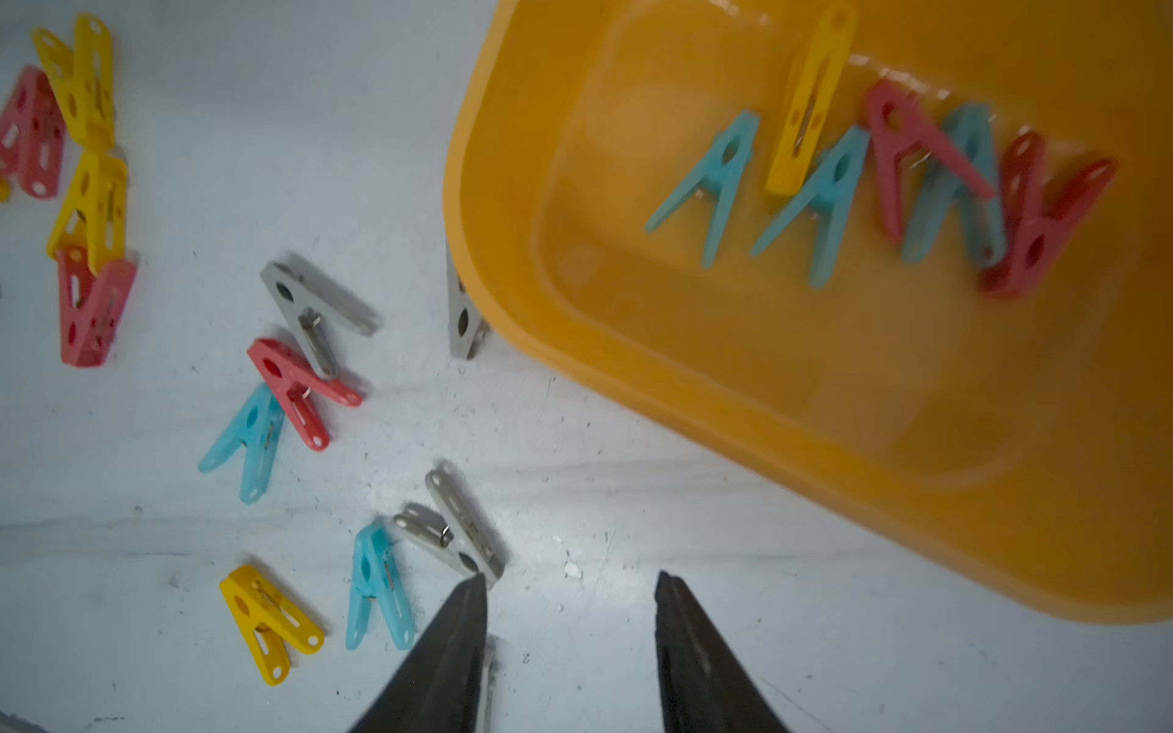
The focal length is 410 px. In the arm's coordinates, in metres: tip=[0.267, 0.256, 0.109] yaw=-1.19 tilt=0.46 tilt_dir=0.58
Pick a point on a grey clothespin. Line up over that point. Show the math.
Grey clothespin: at (446, 532)
Spot straight below the gripper: (597, 482)
Offset right in the image ≈ -0.074 m
Offset up in the image ≈ -0.025 m
Image right, in the arm's axes = (cos(yaw), sin(yaw)) = (cos(-1.19), sin(-1.19)) = (0.372, -0.928)
Image up, in the arm's axes = (-sin(yaw), cos(yaw)) = (0.928, 0.372)
Move = offset right * image right + offset up * image up = -0.074 * (0.372, -0.928) + (-0.025) * (0.928, 0.372) = (-0.051, 0.059) m
New position = tip + move = (0.267, 0.256) + (-0.051, 0.059) = (0.216, 0.315) m
Length of the move = sqrt((-0.051)^2 + 0.059^2) = 0.078 m
Already lined up (within 0.02 m)? 0.078 >= 0.02, so no
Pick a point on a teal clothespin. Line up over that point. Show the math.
Teal clothespin: at (715, 176)
Spot straight below the gripper: (597, 482)
Offset right in the image ≈ 0.048 m
Offset up in the image ≈ 0.122 m
Image right, in the arm's axes = (cos(yaw), sin(yaw)) = (cos(-1.19), sin(-1.19)) = (0.372, -0.928)
Image up, in the arm's axes = (-sin(yaw), cos(yaw)) = (0.928, 0.372)
Move = offset right * image right + offset up * image up = 0.048 * (0.372, -0.928) + 0.122 * (0.928, 0.372) = (0.131, 0.001) m
New position = tip + move = (0.267, 0.256) + (0.131, 0.001) = (0.398, 0.257) m
Length of the move = sqrt(0.131^2 + 0.001^2) = 0.131 m
Already lined up (within 0.02 m)? 0.131 >= 0.02, so no
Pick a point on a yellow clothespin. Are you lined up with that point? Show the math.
Yellow clothespin: at (270, 619)
Spot straight below the gripper: (597, 482)
Offset right in the image ≈ -0.162 m
Offset up in the image ≈ -0.068 m
Image right, in the arm's axes = (cos(yaw), sin(yaw)) = (cos(-1.19), sin(-1.19)) = (0.372, -0.928)
Image up, in the arm's axes = (-sin(yaw), cos(yaw)) = (0.928, 0.372)
Move = offset right * image right + offset up * image up = -0.162 * (0.372, -0.928) + (-0.068) * (0.928, 0.372) = (-0.123, 0.125) m
New position = tip + move = (0.267, 0.256) + (-0.123, 0.125) = (0.144, 0.381) m
Length of the move = sqrt((-0.123)^2 + 0.125^2) = 0.175 m
Lined up (within 0.02 m)? 0.175 >= 0.02, so no
